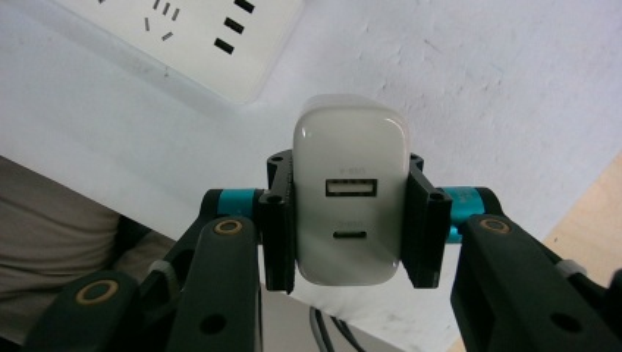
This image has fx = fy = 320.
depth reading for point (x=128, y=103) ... 24.0 cm.
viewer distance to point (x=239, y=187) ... 25.9 cm.
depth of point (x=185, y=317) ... 5.0 cm.
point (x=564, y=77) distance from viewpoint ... 23.9 cm.
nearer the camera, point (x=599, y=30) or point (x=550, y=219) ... Point (x=599, y=30).
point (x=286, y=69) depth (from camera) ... 23.5 cm.
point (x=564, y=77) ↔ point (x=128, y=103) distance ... 33.0 cm.
